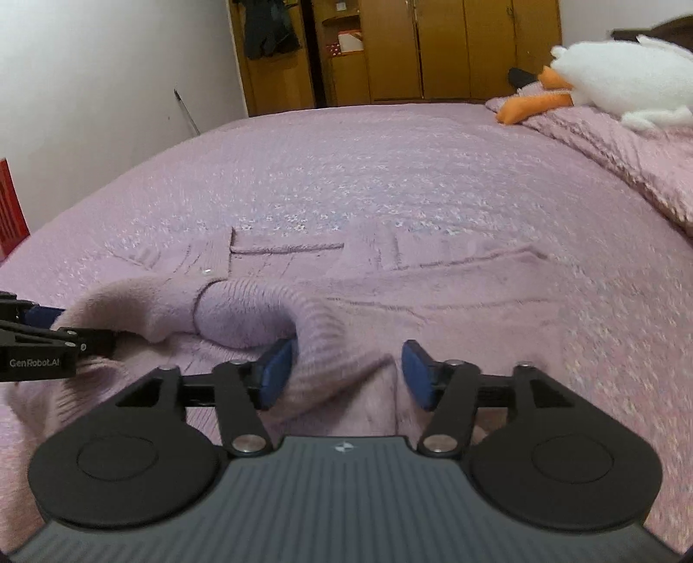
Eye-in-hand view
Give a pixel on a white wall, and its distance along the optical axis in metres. (108, 65), 1.4 meters
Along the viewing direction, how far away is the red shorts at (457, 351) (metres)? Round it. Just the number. not found
